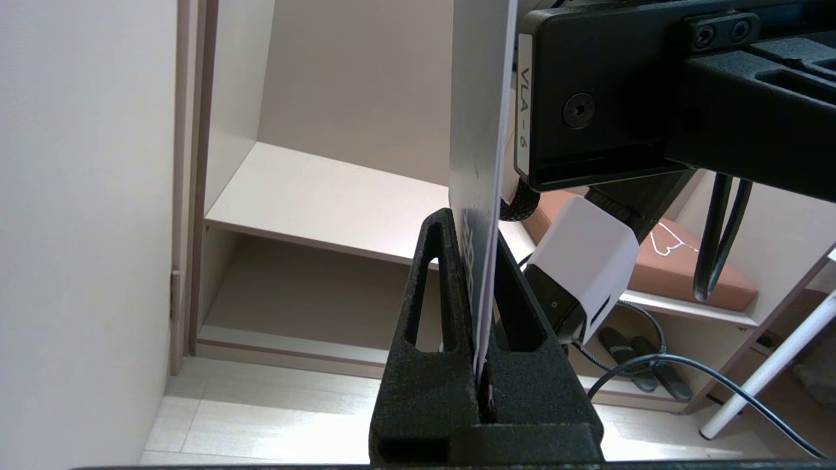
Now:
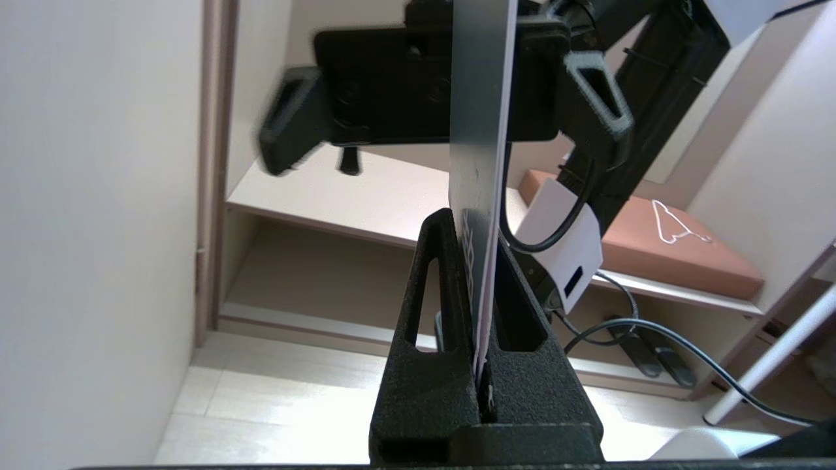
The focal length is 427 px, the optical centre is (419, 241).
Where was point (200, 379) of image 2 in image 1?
[176, 411]
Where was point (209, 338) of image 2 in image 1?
[186, 364]
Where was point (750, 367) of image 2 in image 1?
[748, 378]
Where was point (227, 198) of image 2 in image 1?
[205, 216]
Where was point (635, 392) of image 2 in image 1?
[631, 407]
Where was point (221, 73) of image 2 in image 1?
[198, 81]
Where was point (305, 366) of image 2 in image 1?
[290, 392]
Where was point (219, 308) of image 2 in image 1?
[196, 332]
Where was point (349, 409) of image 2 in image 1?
[340, 436]
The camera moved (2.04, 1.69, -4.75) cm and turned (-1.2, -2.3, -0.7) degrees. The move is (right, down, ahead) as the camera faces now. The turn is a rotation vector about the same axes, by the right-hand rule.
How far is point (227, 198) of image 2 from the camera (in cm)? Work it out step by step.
In image 1: (205, 216)
Lens distortion: small
Corrected for the turn = (205, 216) rotated by (1.2, 2.3, 0.7) degrees = (226, 205)
Shift in y = 205 − 198 = 7 px, too small to triangulate
Depth by eye ≈ 89.4 cm
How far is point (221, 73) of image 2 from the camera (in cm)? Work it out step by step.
In image 1: (198, 81)
Lens distortion: small
Corrected for the turn = (198, 81) rotated by (1.2, 2.3, 0.7) degrees = (220, 71)
Shift in y = 71 − 73 = -2 px, too small to triangulate
Depth by eye ≈ 74.6 cm
